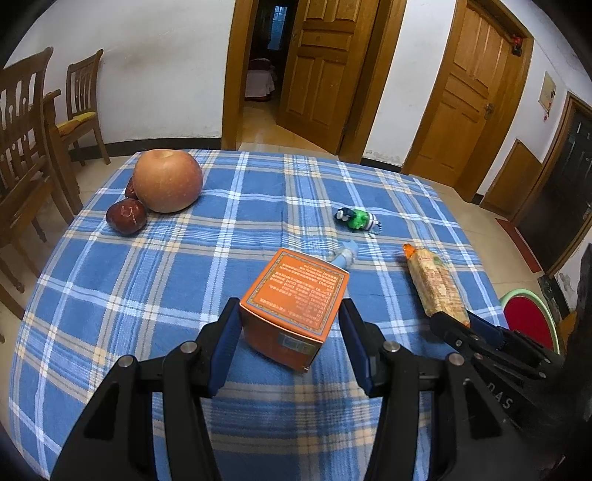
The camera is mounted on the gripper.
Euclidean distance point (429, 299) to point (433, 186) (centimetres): 206.6
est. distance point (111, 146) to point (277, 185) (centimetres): 185.7
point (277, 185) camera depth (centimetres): 27.7
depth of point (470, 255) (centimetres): 25.1
